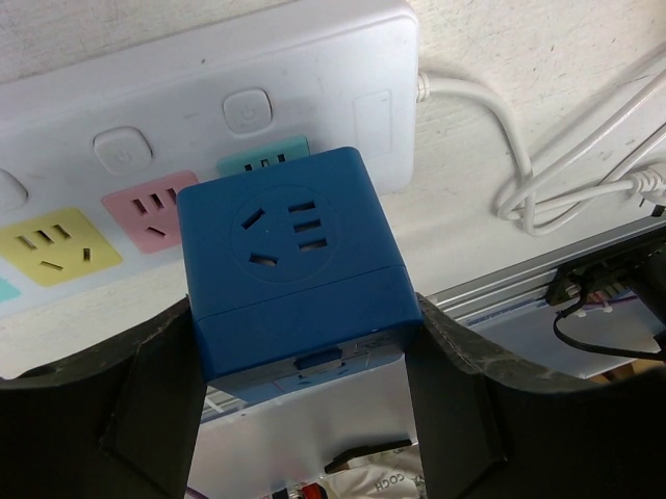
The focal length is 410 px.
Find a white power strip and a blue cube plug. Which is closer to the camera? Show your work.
White power strip: at (121, 129), depth ≈ 12.8 cm
Blue cube plug: at (304, 300), depth ≈ 10.7 cm
Compare the depths: 10.7 < 12.8
Answer: blue cube plug
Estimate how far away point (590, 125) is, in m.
0.235
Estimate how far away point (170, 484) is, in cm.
10.0
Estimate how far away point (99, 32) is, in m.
0.130
